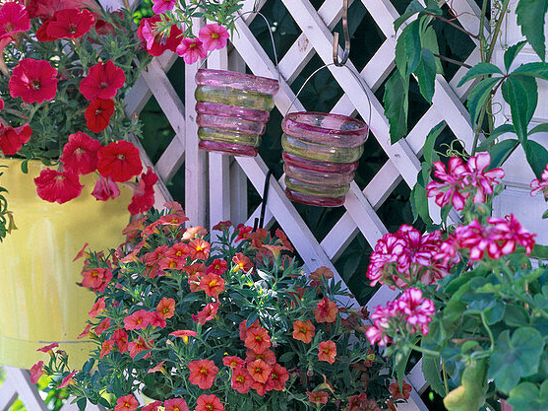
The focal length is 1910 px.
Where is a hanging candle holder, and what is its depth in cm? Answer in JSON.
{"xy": [321, 156], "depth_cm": 175.5}
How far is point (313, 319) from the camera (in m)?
1.734
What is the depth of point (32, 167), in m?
1.930
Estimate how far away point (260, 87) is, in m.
1.810
